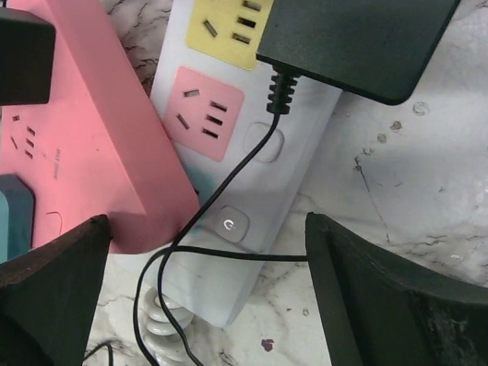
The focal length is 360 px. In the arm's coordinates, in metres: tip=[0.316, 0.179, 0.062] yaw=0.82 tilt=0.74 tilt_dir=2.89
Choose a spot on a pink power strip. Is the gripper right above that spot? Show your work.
Pink power strip: pixel (91, 150)
Spot straight below the gripper: (230, 209)
Error right in the picture ~ -0.048 m
Error up in the picture ~ 0.030 m
Picture right, in the arm's axes = (cos(yaw), sin(yaw)) = (cos(0.82), sin(0.82)) = (0.682, 0.731)
Picture up, in the arm's axes = (-sin(yaw), cos(yaw)) = (-0.731, 0.682)
Move = error right * picture right + error up * picture up = -0.048 * (0.682, 0.731) + 0.030 * (-0.731, 0.682) = (-0.055, -0.015) m
New position = tip + move = (0.316, 0.179) + (-0.055, -0.015) = (0.261, 0.164) m
Length of the move = sqrt((-0.055)**2 + (-0.015)**2) = 0.057 m
Lined up (within 0.02 m)? 0.057 >= 0.02, so no
